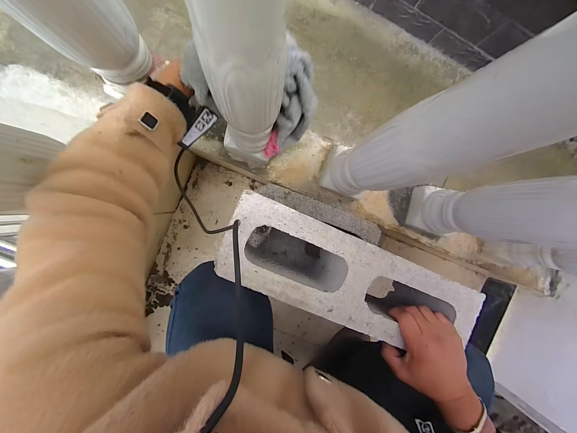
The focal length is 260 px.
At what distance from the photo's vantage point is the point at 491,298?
78.5cm

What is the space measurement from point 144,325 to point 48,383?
0.241 ft

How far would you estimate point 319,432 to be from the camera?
19.3cm

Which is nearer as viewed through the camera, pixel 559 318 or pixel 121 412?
pixel 121 412

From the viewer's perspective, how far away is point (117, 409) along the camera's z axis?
0.142m

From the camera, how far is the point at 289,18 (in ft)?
7.563

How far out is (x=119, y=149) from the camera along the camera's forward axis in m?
0.291

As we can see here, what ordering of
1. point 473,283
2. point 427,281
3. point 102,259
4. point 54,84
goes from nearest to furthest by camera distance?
point 102,259 < point 427,281 < point 473,283 < point 54,84

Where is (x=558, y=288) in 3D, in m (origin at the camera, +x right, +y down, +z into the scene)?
(0.663, 0.176, 0.630)

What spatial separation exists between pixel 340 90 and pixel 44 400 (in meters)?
2.671

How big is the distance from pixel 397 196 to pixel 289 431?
0.542m

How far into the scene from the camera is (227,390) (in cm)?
15.2

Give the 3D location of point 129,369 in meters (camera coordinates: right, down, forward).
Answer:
(-0.107, 0.102, 0.173)

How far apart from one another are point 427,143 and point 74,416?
0.320 m

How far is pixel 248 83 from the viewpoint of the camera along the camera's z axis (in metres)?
0.250

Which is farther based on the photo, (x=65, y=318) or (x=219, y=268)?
(x=219, y=268)

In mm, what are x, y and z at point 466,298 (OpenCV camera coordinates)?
(261, 121, 378)

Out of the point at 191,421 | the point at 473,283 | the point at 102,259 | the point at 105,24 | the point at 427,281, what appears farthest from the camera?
the point at 473,283

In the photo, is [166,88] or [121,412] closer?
[121,412]

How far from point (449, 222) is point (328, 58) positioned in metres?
2.270

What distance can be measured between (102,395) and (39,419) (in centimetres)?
2.7

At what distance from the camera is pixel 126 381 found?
0.167 meters

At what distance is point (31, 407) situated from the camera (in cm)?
13.8
